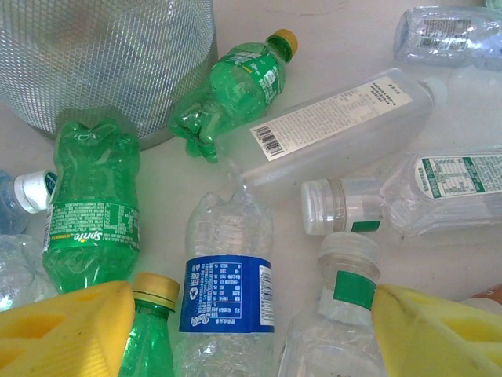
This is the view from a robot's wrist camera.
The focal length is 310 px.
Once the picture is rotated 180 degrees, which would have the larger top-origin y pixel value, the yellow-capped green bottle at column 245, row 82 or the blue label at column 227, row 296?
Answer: the yellow-capped green bottle
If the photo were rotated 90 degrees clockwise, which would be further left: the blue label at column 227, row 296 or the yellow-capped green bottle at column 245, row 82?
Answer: the blue label
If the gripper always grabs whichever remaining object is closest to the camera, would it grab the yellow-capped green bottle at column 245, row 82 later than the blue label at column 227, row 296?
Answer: yes
